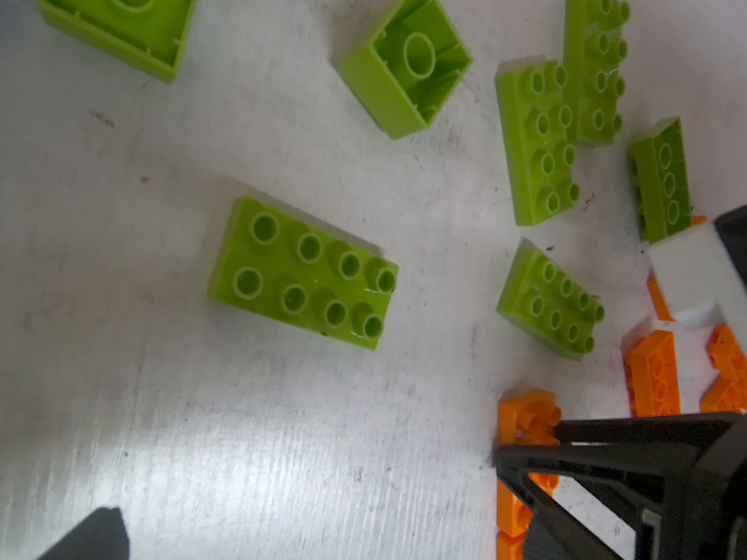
How much should the claw move across and up or down to aim at the small green square brick @ (408, 63)?
right 1.1 in; up 3.6 in
Teleop check — nudging the hand 10 in forward, would it still be short of the orange brick @ (650, 363)? Write 1 for yes and 0 for no.
0
Tool tip moves 8 in along its heading. Still short of the small green square brick @ (408, 63) afterwards? Write 1 for yes and 0 for no.
0
